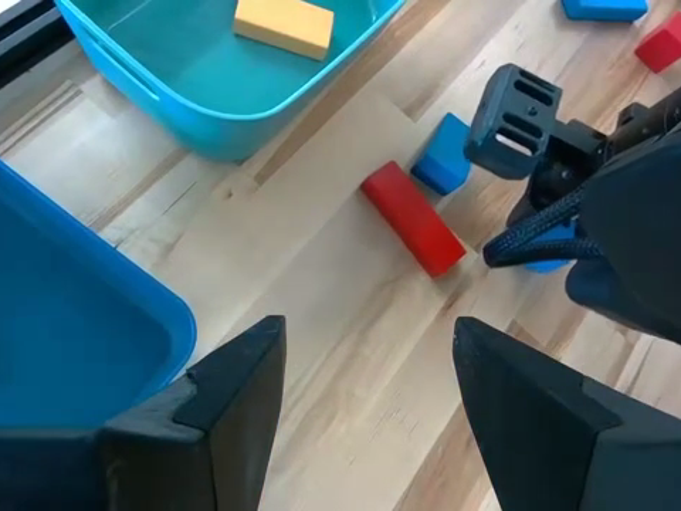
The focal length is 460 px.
- If the items were numbered upward starting from the bottom of the picture, which of the orange block at [287, 23] or the blue cube at [441, 165] gets the larger number?
(a) the orange block
(b) the blue cube
- a
- If the blue cube at [441, 165] is going to bump into the orange block at [287, 23] by moving sideways, it has to move which way in the picture, left or right?
(a) right
(b) left
- b
- To drag a selection box from the center of the blue cube at [441, 165] to the center of the orange block at [287, 23] in top-origin pixel coordinates, would the y displacement be positive or negative?
(a) negative
(b) positive
- a
- If we want the orange block at [287, 23] and the red bar at [395, 196] less likely to touch, which way should the orange block at [287, 23] be nudged sideways in the picture, right or left?
(a) right
(b) left
- b
